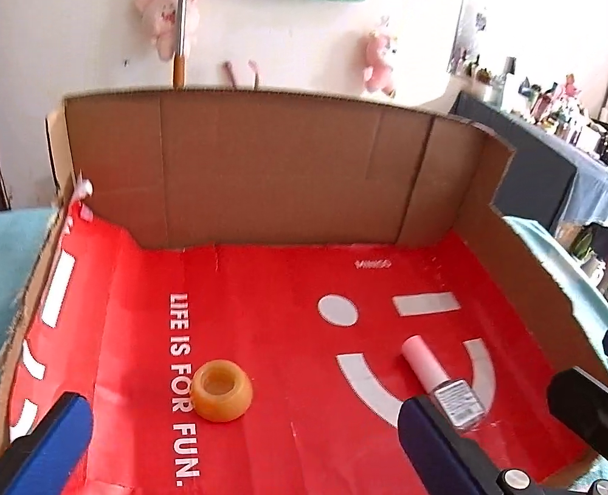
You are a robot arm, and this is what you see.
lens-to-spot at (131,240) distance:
28.2 cm
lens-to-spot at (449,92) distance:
146.3 cm
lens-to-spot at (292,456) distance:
18.4 cm
